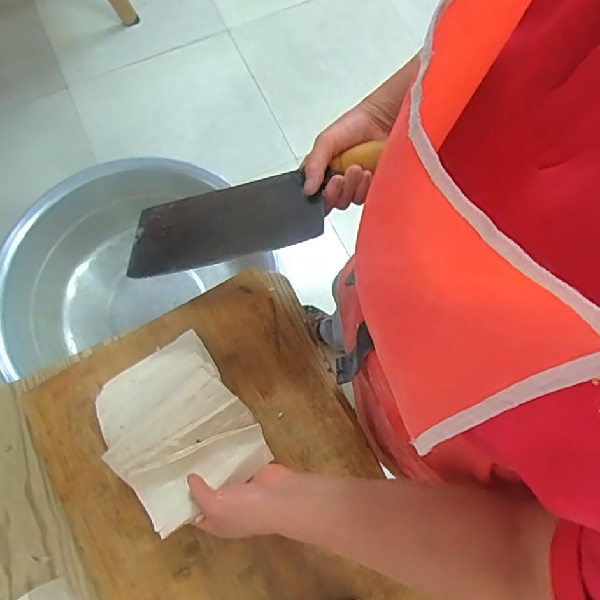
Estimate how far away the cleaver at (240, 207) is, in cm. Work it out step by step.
Edge pixels: (133, 244), (373, 170)
Physical span ≈ 26.7 cm
Apparent span = √((373 - 133)² + (244 - 170)²) = 251 px
Focal length ≈ 470 px
Depth = focal length · physical span / apparent span = 470 · 26.7 / 251 = 50.0 cm
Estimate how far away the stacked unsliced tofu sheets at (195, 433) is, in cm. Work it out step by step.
Edge pixels: (104, 384), (197, 517)
Physical span ≈ 17.8 cm
Apparent span = √((197 - 104)² + (517 - 384)²) = 162 px
Depth = focal length · physical span / apparent span = 470 · 17.8 / 162 = 51.6 cm
